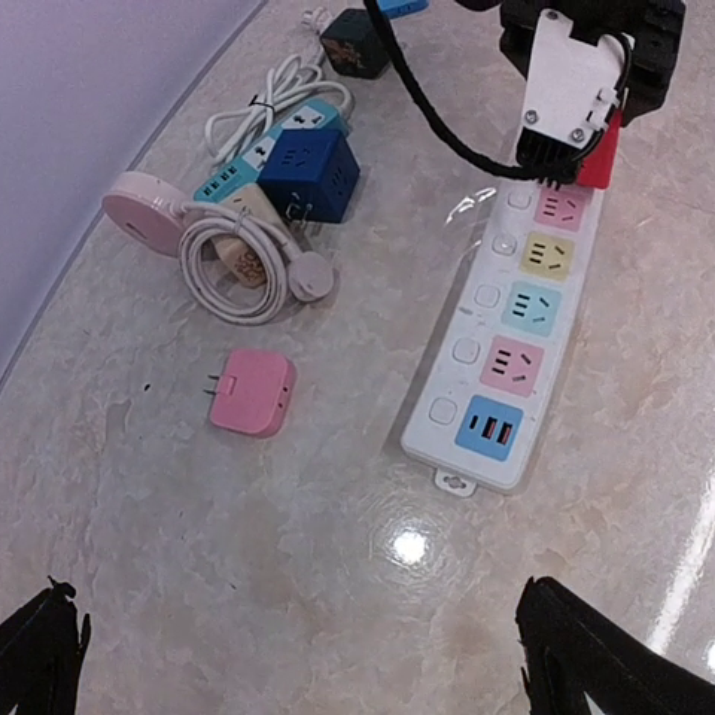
Suppose the photo is turned upside down. Does the pink adapter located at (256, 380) end up nearer the bottom than the dark blue cube located at (310, 172)?
No

After turning the picture upside down, would the dark blue cube located at (310, 172) end up nearer the bottom edge than the pink adapter?
Yes

